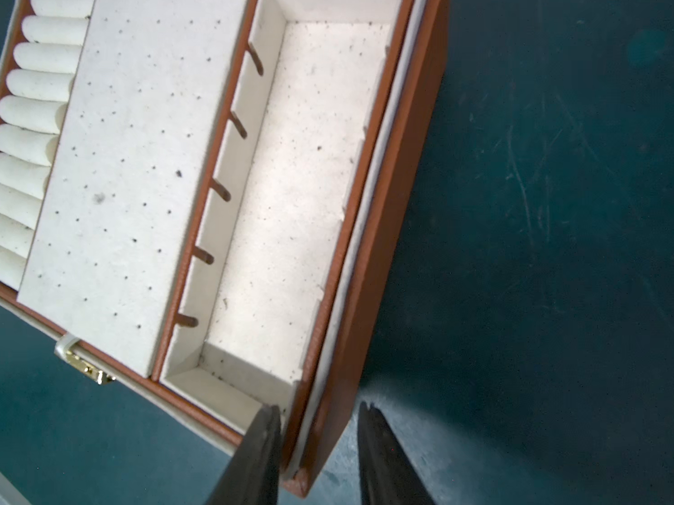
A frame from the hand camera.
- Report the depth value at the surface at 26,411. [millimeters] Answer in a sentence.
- Along the camera's viewing axis, the surface at 26,411 is 209 mm out.
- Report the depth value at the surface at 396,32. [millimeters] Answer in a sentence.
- Along the camera's viewing axis, the surface at 396,32 is 95 mm out.
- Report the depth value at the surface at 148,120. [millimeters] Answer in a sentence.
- Along the camera's viewing axis, the surface at 148,120 is 122 mm out.
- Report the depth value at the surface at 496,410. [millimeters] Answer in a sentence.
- Along the camera's viewing axis, the surface at 496,410 is 137 mm out.
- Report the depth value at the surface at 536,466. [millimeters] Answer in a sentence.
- Along the camera's viewing axis, the surface at 536,466 is 132 mm out.
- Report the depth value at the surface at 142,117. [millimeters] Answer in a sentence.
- Along the camera's viewing axis, the surface at 142,117 is 123 mm out.
